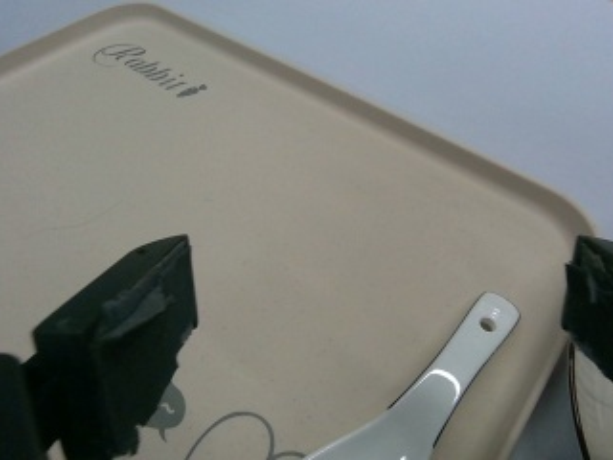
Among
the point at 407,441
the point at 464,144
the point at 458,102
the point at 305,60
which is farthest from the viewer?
the point at 305,60

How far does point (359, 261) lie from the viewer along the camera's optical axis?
0.627ft

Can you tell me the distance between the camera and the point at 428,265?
0.186 metres

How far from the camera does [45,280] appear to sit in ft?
0.664

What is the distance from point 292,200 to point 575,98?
19.2 cm

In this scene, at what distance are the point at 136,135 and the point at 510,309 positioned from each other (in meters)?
0.225

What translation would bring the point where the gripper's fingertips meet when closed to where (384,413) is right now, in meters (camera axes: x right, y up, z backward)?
(0.010, -0.061, -0.040)

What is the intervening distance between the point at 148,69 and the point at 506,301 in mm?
272

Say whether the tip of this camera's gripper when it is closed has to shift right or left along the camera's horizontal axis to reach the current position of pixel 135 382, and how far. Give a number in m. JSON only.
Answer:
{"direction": "left", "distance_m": 0.046}

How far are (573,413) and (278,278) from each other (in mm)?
122

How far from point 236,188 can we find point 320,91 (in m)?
0.086

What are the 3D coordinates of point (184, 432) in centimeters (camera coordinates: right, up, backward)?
(-4.4, -7.4, -15.7)

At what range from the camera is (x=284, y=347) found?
171mm

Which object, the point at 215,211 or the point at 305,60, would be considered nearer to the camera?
the point at 215,211

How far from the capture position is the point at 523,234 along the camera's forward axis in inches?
7.49

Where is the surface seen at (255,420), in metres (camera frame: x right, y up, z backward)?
(-0.018, -0.071, -0.156)

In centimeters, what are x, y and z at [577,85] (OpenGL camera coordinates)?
(17.6, 9.4, -25.5)

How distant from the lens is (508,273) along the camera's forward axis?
0.589 feet

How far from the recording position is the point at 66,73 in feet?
0.993

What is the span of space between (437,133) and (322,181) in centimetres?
6.8

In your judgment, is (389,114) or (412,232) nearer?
(412,232)

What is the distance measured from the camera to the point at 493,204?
0.663 feet

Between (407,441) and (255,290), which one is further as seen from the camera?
(255,290)

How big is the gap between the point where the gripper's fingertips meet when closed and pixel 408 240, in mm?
89

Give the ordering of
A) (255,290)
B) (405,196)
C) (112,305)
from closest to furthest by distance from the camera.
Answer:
(112,305), (255,290), (405,196)

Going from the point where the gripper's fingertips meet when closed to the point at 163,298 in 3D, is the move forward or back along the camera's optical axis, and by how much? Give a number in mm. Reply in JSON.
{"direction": "back", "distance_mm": 32}

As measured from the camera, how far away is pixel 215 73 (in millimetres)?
288
